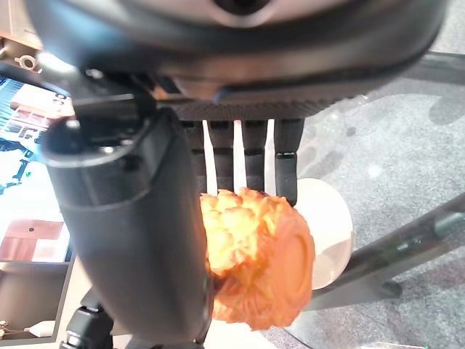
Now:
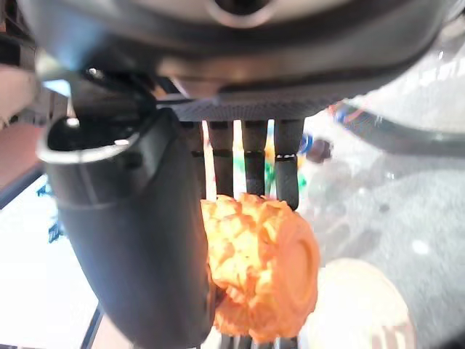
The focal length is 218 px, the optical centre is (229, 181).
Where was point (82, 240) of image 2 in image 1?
on the gripper
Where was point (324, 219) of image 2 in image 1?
hidden
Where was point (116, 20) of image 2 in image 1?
on the gripper
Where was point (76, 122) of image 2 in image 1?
on the gripper
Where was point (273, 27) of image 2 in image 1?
on the gripper
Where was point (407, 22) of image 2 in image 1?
on the gripper
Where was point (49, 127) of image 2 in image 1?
on the gripper
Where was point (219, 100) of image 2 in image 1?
on the gripper
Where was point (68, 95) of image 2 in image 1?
on the gripper
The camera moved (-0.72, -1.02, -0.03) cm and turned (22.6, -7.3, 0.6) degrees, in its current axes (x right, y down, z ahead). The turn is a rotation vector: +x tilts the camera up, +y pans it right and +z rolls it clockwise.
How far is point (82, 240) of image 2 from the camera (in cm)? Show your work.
In image 1: it moves with the camera, so can't triangulate
Depth by eye ≈ 5.4 cm
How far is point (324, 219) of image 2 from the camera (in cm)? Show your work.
In image 1: hidden, so can't triangulate
Depth by eye ≈ 46.1 cm
